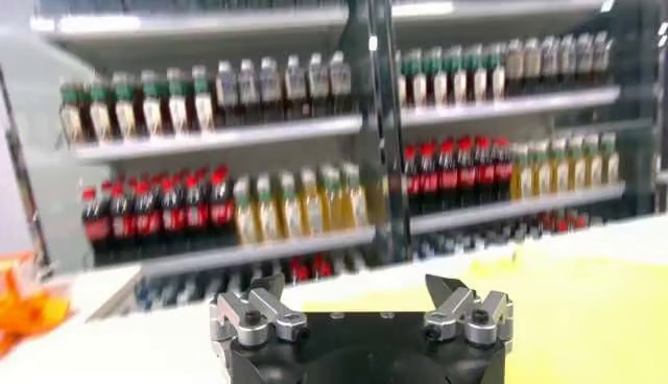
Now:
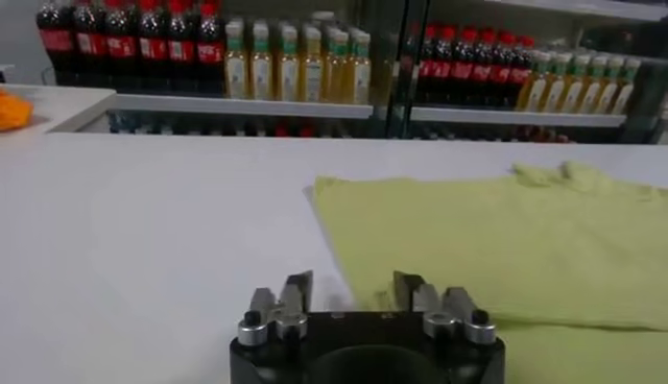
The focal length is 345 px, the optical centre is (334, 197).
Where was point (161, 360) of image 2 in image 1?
out of view
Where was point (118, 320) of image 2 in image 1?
out of view
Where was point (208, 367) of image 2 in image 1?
out of view
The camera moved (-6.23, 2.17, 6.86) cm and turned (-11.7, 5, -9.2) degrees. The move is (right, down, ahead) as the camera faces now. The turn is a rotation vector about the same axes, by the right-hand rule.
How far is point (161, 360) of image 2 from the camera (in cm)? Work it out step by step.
Match in image 1: out of view, so can't triangulate
Depth by eye ≈ 19.6 cm
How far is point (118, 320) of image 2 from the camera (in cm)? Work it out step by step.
Match in image 1: out of view, so can't triangulate
Depth by eye ≈ 21.5 cm
